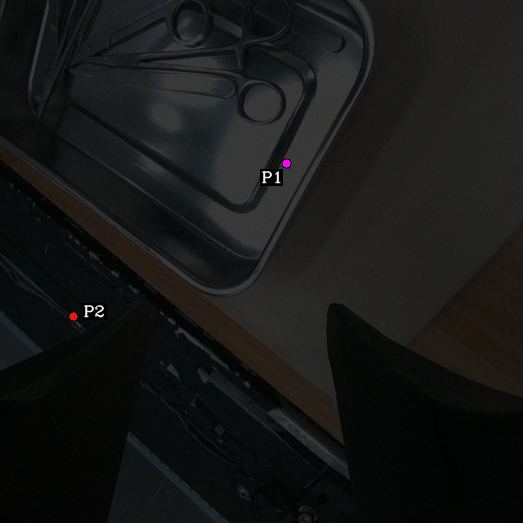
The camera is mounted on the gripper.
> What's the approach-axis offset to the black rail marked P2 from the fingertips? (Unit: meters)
0.108 meters
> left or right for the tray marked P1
right
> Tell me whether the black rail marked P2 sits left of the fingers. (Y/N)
Y
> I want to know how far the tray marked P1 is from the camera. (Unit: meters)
0.243 meters
